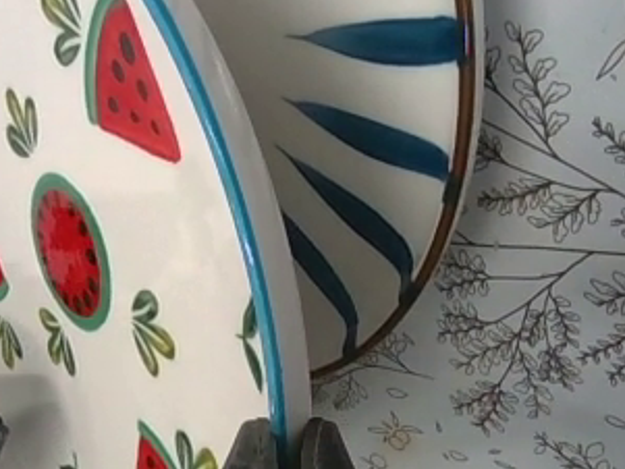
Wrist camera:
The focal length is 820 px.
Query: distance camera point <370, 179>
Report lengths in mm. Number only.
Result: 181
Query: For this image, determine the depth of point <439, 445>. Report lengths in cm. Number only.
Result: 22
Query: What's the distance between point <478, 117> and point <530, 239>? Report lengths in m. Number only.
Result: 0.04
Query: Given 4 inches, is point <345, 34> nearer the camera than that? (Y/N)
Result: N
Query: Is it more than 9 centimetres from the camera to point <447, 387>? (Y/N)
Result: Y
